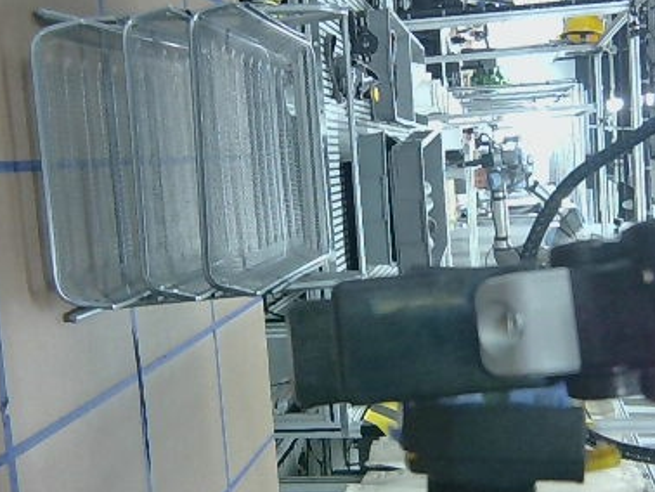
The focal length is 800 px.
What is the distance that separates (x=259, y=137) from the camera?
0.92 meters

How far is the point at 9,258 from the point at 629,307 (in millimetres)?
652

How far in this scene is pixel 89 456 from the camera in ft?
2.70

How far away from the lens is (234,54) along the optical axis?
836mm

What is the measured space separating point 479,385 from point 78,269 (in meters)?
0.68

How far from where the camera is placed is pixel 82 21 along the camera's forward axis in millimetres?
764

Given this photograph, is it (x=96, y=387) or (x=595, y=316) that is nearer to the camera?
(x=595, y=316)

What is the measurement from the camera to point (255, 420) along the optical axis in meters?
1.32

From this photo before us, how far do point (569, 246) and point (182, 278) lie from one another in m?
0.71

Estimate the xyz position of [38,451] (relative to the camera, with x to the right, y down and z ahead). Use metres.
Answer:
(-0.256, 0.183, 0.742)

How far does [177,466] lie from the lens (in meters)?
1.02

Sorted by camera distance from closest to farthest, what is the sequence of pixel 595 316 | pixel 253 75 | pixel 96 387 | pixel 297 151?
1. pixel 595 316
2. pixel 96 387
3. pixel 253 75
4. pixel 297 151

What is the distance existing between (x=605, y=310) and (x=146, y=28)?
2.198ft

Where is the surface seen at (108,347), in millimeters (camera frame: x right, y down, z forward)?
(-229, 106, 868)

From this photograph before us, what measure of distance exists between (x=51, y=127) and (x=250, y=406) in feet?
2.19

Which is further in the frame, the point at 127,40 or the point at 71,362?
the point at 71,362

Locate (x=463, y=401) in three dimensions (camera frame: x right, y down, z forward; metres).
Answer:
(0.039, 0.044, 0.229)

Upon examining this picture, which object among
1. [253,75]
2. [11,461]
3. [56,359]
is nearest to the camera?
[11,461]

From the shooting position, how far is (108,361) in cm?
86.7

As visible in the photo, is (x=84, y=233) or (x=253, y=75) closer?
(x=84, y=233)

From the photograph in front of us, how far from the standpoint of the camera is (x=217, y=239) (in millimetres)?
740

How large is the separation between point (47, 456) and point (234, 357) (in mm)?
505

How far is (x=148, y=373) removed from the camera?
3.133ft
